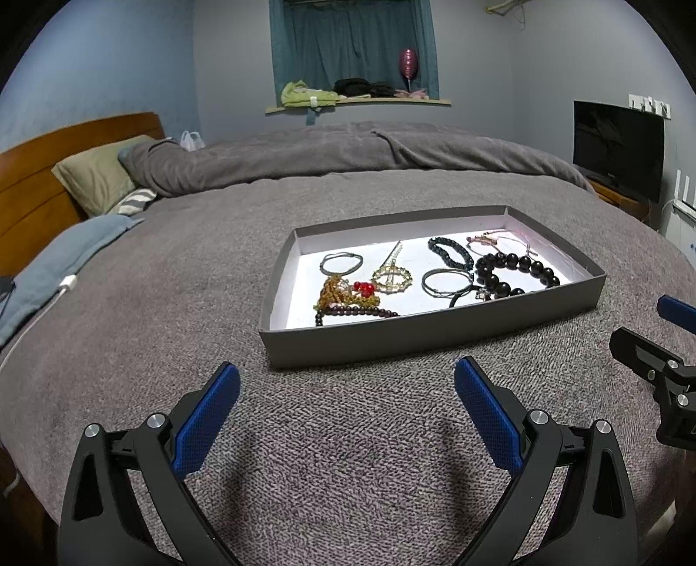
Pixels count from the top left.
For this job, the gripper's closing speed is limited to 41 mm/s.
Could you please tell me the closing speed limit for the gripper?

The gripper's closing speed is limited to 41 mm/s.

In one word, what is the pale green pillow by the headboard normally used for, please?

Sleeping

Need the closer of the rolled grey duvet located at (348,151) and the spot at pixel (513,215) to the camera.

spot at pixel (513,215)

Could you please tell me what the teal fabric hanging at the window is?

A curtain

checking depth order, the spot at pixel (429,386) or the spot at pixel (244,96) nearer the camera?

spot at pixel (429,386)

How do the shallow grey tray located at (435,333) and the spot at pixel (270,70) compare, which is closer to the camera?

shallow grey tray located at (435,333)

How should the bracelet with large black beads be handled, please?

Please grip it gently and lift it slowly so that its beads do not snag on the other jewellery.

